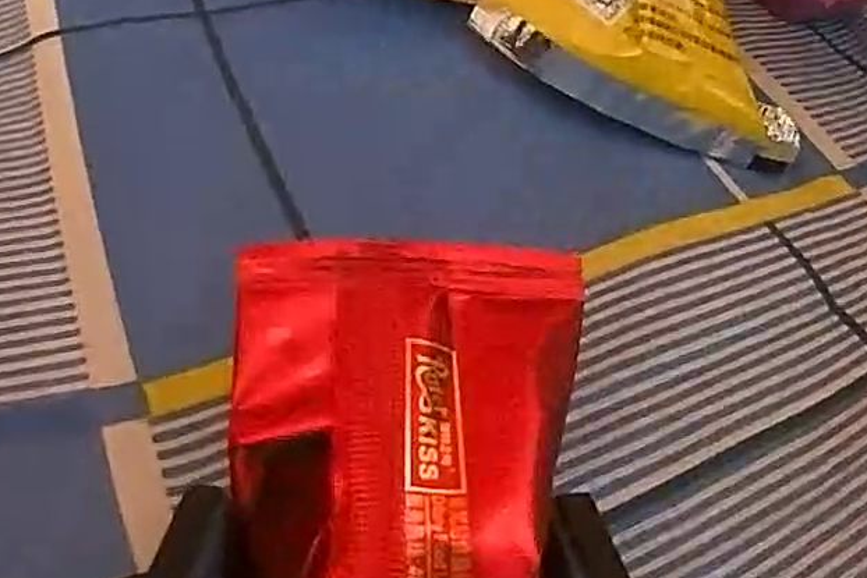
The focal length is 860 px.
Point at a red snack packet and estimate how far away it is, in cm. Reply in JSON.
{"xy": [400, 376], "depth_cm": 10.9}
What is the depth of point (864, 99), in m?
0.207
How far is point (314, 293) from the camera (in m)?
0.115
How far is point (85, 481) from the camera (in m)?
0.126
